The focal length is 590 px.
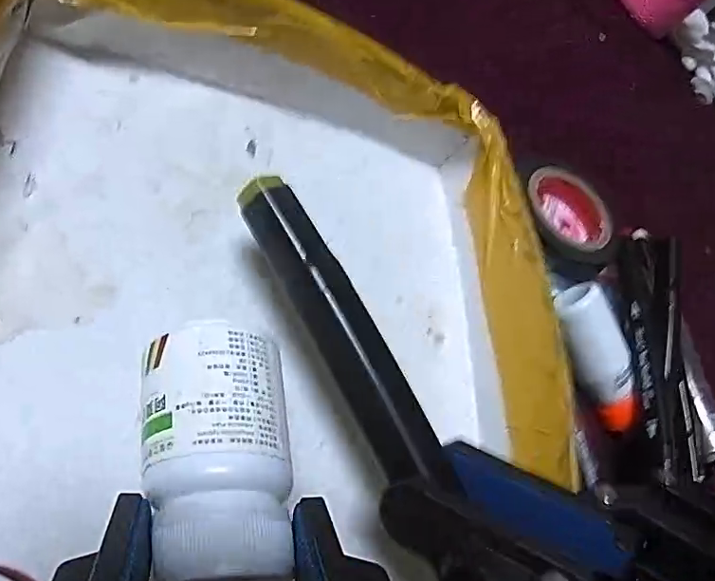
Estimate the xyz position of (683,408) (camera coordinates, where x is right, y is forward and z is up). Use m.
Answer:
(0.151, 0.232, -0.047)

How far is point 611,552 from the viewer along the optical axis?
4.74 inches

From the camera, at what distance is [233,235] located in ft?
0.562

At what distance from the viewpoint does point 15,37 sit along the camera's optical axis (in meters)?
0.143

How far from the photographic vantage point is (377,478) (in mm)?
160

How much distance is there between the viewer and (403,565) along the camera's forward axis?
15.2cm

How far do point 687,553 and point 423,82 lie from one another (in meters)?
0.173

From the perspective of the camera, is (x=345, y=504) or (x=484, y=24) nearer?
(x=345, y=504)

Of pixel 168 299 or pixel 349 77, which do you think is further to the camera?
pixel 349 77

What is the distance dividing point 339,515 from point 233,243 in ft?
0.275

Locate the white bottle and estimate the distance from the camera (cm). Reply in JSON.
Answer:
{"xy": [213, 410], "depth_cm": 12.0}

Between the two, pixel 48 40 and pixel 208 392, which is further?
pixel 48 40

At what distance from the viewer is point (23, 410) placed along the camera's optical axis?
0.116m

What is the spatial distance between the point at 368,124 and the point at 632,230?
0.679 feet

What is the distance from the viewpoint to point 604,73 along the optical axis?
17.24 inches

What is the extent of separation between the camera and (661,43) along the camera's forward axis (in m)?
0.626

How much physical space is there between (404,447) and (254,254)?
0.072 metres

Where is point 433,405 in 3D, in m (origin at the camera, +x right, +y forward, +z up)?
(0.026, 0.187, -0.037)
